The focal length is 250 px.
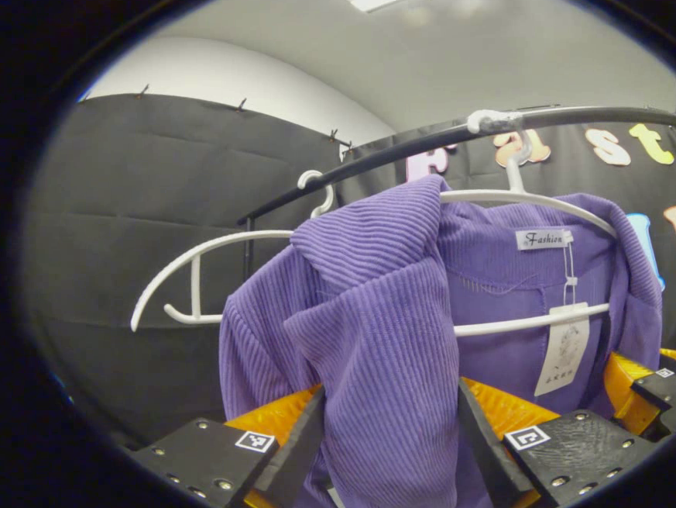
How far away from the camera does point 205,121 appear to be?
84.8 cm

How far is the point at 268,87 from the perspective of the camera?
1284 mm

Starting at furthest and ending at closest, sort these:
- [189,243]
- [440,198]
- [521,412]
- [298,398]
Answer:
[189,243] > [440,198] > [298,398] > [521,412]

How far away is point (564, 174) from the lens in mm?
561

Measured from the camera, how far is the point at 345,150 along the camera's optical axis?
4.406ft

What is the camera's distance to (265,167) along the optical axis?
1.006m

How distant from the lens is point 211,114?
0.866m

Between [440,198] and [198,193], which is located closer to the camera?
[440,198]

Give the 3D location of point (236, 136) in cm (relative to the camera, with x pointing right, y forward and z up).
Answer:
(-48.4, 94.1, 58.9)

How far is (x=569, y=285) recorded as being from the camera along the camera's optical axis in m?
0.126

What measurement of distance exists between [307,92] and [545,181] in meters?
1.790

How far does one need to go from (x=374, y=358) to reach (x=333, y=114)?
2.107 m

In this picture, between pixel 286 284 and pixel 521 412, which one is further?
pixel 286 284

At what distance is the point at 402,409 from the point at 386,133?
8.901 feet

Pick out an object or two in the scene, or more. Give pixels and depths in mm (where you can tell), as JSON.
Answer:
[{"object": "white hanger", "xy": [530, 198]}, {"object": "purple ribbed cardigan", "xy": [383, 316], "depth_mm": 95}, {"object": "dark rail", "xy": [430, 139], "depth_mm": 189}]

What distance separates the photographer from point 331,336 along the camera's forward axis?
10.7 cm

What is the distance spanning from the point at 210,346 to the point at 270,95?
163.6cm

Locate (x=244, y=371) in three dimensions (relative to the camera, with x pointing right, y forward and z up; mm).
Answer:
(-58, 123, -76)
